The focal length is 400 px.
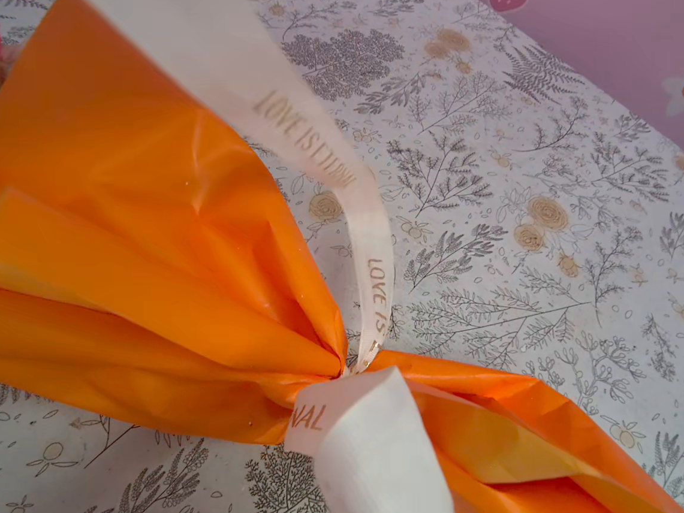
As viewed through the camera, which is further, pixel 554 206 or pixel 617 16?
pixel 617 16

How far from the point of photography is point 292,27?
47.4 cm

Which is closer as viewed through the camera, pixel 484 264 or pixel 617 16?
pixel 484 264

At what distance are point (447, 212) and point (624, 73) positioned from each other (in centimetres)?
39.3

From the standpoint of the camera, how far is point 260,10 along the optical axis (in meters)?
0.48

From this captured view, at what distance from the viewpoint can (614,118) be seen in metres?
0.47

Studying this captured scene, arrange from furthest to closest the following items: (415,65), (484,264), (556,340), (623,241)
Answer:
(415,65) → (623,241) → (484,264) → (556,340)

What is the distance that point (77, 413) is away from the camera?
8.67 inches

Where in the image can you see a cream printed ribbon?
(380, 478)

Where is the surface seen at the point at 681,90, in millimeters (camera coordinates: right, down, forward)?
(424, -191, 495)

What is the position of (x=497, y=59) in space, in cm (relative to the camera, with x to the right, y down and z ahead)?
(19.5, -22.6, 51.0)

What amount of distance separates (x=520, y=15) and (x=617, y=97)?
187 mm

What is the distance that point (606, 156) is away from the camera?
0.43 metres

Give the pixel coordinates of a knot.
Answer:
[348,368]

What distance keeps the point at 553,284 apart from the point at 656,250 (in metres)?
0.13

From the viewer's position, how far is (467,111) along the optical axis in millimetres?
435

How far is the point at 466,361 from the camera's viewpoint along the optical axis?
0.27 m

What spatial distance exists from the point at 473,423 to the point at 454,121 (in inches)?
13.73

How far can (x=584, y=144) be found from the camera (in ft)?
1.44
